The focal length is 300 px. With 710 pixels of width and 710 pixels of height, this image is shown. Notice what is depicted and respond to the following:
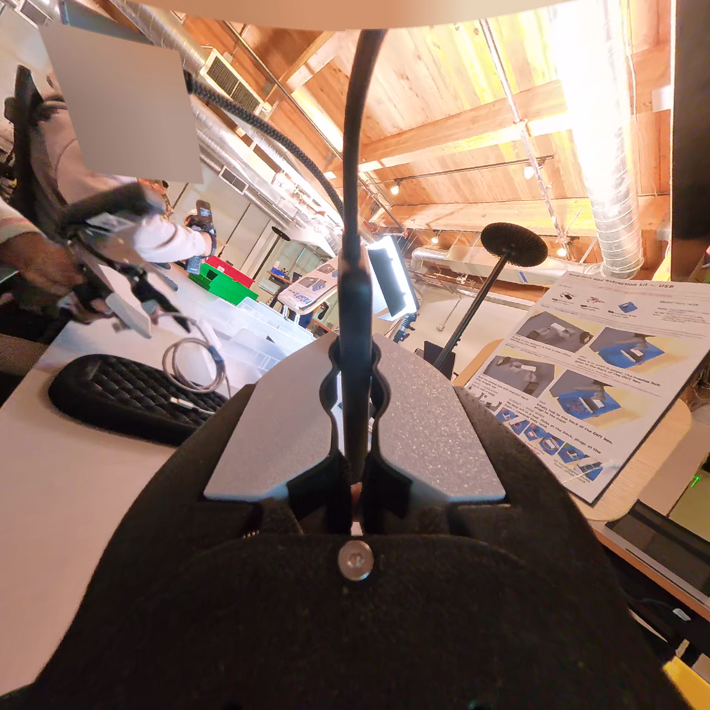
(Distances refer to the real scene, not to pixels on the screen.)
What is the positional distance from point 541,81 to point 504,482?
352.3cm

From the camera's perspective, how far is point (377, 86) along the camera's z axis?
3293 mm

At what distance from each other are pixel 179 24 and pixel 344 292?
5.090 m

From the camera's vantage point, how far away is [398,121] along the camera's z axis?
3.592 meters

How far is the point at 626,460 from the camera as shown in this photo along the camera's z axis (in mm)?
426

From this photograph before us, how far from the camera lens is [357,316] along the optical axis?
0.095 metres

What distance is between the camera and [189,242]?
104.6 cm

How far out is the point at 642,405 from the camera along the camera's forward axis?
454mm

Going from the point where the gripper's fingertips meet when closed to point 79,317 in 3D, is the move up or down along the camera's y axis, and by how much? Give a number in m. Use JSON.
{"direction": "up", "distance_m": 0.038}

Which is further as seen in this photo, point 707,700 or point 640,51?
point 640,51

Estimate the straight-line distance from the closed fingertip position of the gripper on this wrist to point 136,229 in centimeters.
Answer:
95.3

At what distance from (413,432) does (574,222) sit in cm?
395.8

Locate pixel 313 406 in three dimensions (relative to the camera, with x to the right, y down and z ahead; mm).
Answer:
(-12, 15, 86)

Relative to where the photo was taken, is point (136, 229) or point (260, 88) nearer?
point (136, 229)

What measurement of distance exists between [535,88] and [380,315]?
272.7 centimetres

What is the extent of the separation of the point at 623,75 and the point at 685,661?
2783mm

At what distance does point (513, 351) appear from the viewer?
0.635m

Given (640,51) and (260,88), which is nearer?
(640,51)

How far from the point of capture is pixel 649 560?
1.367m

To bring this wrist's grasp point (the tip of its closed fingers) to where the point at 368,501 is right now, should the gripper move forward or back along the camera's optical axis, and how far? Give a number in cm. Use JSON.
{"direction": "back", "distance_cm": 4.4}

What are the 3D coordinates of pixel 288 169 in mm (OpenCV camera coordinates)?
(-1021, -2846, 4580)

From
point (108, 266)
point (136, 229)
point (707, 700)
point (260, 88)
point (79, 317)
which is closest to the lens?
point (707, 700)

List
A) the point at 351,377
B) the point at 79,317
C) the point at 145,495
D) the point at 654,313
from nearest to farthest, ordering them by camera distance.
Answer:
1. the point at 145,495
2. the point at 351,377
3. the point at 79,317
4. the point at 654,313

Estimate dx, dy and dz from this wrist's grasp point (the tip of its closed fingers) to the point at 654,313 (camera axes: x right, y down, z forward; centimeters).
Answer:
(53.0, -6.5, 38.2)

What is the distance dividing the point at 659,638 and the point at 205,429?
7.366 feet

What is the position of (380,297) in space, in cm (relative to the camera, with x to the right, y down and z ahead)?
(10.3, -23.2, 119.6)

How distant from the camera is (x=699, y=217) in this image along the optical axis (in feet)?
5.966
